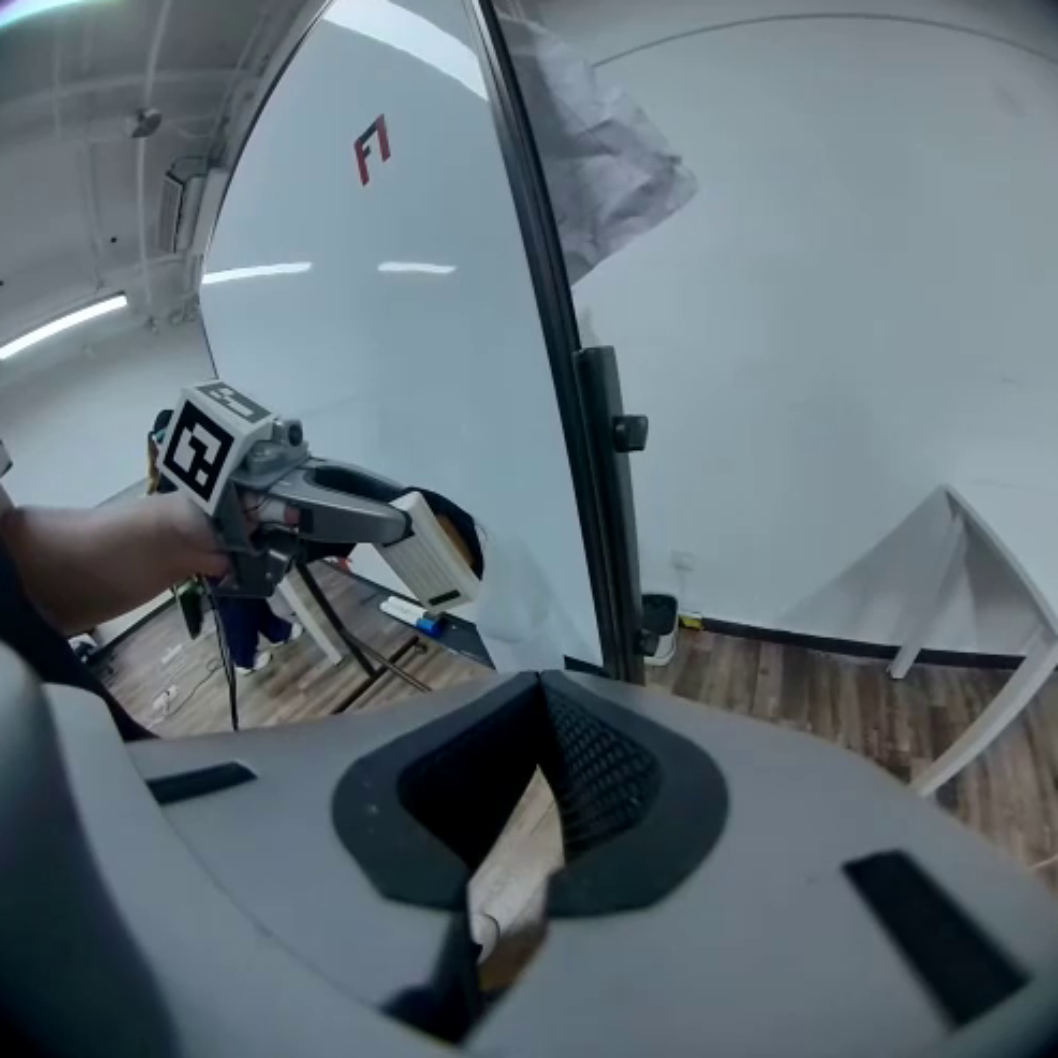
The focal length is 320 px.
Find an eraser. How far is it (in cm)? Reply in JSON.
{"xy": [428, 546], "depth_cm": 24.5}
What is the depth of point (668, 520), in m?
1.170
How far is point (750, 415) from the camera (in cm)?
86.2
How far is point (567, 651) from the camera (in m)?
0.361
